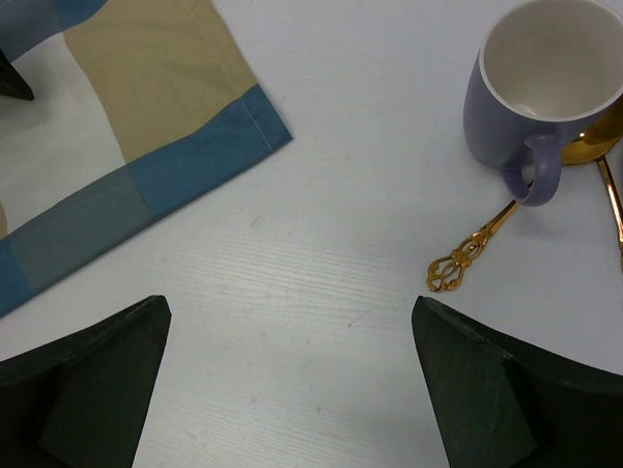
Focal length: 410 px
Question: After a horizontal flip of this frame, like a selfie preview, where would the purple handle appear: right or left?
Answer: left

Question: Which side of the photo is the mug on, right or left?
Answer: right

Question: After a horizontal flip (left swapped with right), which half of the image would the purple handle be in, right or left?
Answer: left

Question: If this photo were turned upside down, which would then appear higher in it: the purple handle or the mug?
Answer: the purple handle

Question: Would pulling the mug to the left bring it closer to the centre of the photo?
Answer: yes

